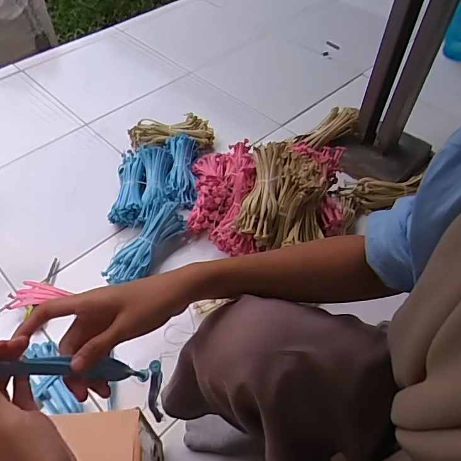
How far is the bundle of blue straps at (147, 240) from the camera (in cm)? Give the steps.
Edges: (179, 206), (107, 283)
Actual size ~ 22.1 cm
Size in the image = sqrt((179 - 107)**2 + (283 - 206)**2) = 105 px
Focal length ~ 410 px
Depth = focal length * actual size / size in the image = 410 * 22.1 / 105 = 86.3 cm
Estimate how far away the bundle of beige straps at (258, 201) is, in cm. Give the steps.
Edges: (275, 142), (260, 249)
Actual size ~ 21.7 cm
Size in the image = sqrt((275 - 260)**2 + (249 - 142)**2) = 108 px
Depth = focal length * actual size / size in the image = 410 * 21.7 / 108 = 82.4 cm
